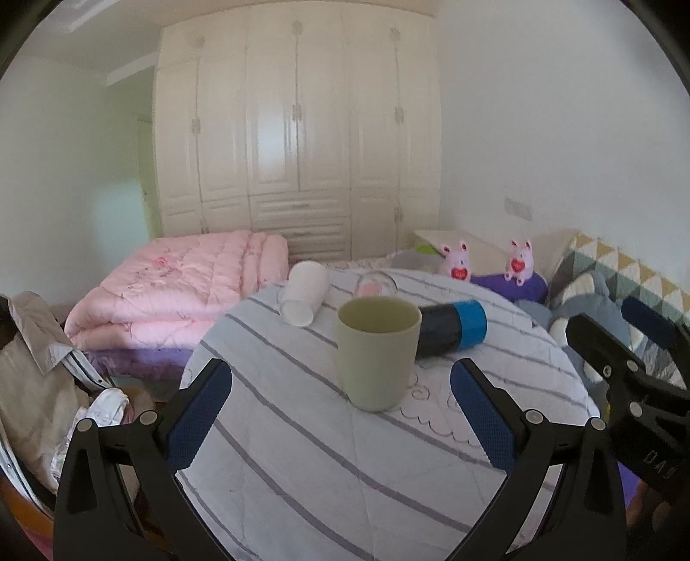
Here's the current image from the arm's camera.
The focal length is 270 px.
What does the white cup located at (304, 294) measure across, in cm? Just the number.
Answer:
6.3
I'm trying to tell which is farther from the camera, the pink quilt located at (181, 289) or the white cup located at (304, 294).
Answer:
pink quilt
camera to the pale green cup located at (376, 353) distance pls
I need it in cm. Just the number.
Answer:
21.4
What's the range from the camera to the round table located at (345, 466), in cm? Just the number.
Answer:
19.1
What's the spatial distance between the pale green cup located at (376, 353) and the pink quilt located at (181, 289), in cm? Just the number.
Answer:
85.9
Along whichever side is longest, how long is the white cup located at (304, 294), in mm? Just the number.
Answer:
110
